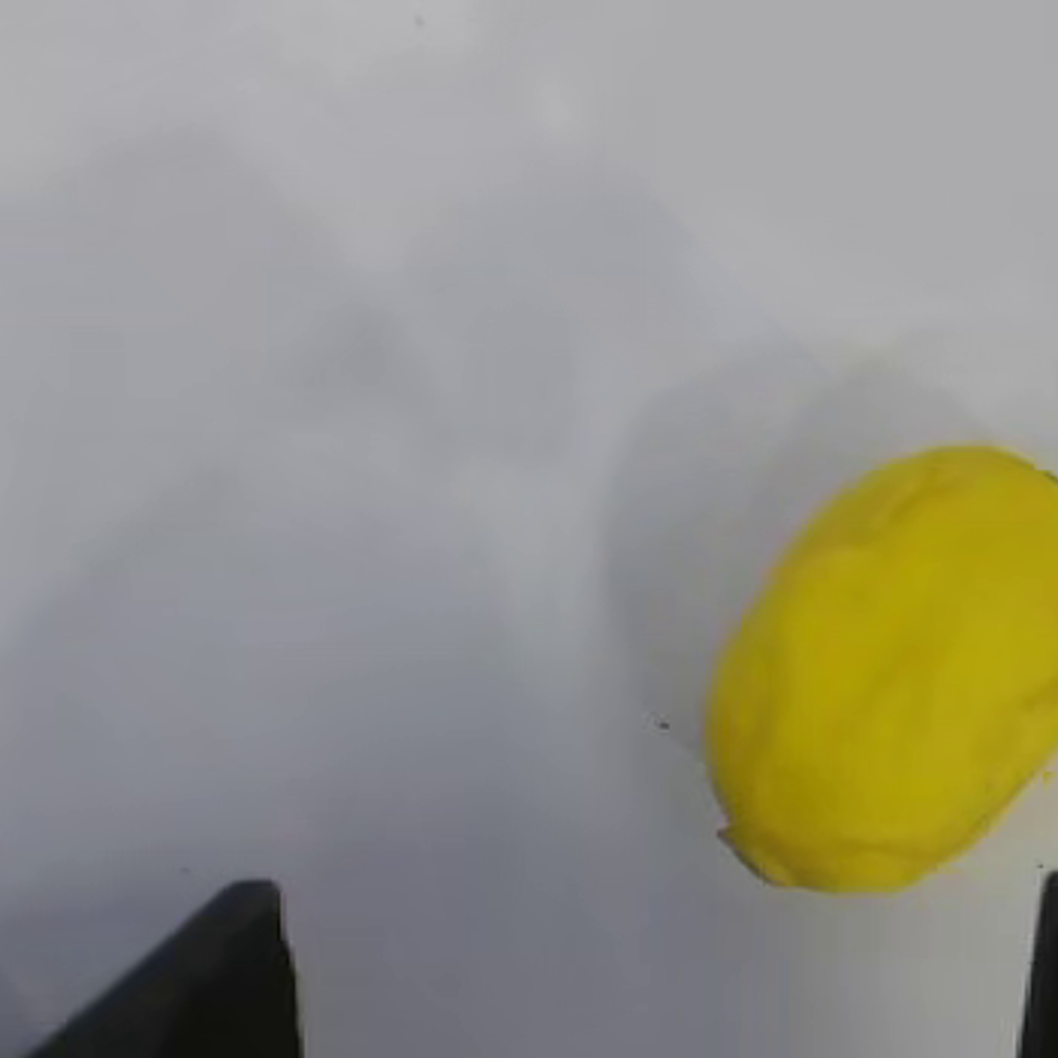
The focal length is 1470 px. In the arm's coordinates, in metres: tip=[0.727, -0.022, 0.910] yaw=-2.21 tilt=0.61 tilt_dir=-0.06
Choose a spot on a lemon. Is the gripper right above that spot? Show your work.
Lemon: at (914, 667)
Going straight down, the gripper lands at: (862, 897)
Offset right in the image ≈ 0.009 m
Offset up in the image ≈ 0.032 m
Image right, in the arm's axes = (cos(yaw), sin(yaw)) = (cos(-2.21), sin(-2.21)) = (-0.597, -0.803)
Image up, in the arm's axes = (-sin(yaw), cos(yaw)) = (0.803, -0.597)
Move = offset right * image right + offset up * image up = 0.009 * (-0.597, -0.803) + 0.032 * (0.803, -0.597) = (0.020, -0.026) m
New position = tip + move = (0.727, -0.022) + (0.020, -0.026) = (0.747, -0.048) m
Distance to move = sqrt(0.020^2 + (-0.026)^2) = 0.033 m
Lined up (within 0.02 m)? 0.033 >= 0.02, so no
